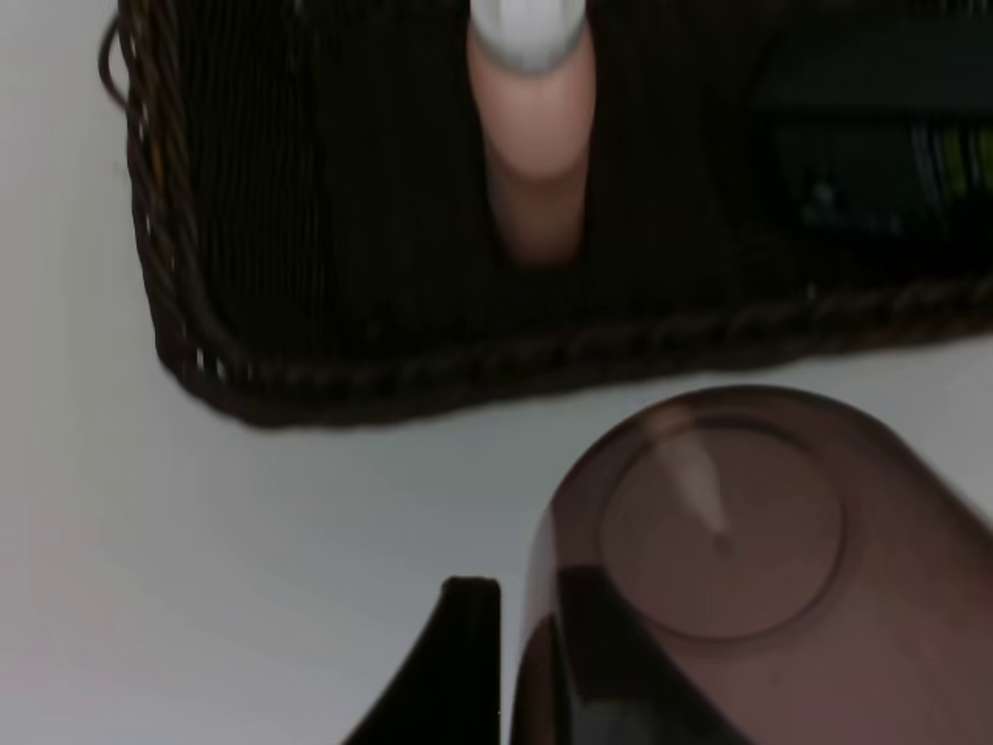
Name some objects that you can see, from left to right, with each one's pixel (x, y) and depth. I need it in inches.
dark woven basket: [317, 244], 12.9 in
pink bottle: [532, 62], 8.9 in

